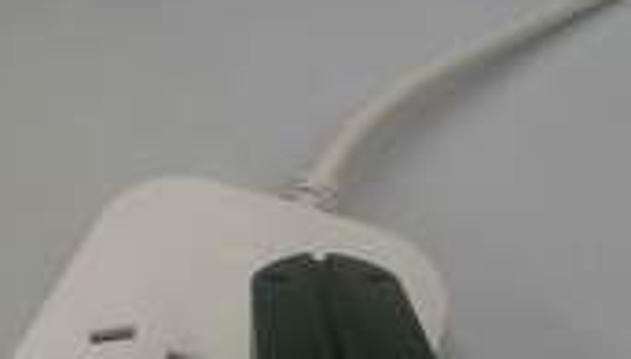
Give me the depth of the surface at (570, 349). Spell it out.

nineteen centimetres

I'd like to know which is nearer the camera: the surface at (409, 1) or the strip at pixel (192, 327).

the strip at pixel (192, 327)

The surface at (350, 192) closer than the surface at (27, 342)? Write 1 for yes and 0 for no.

0

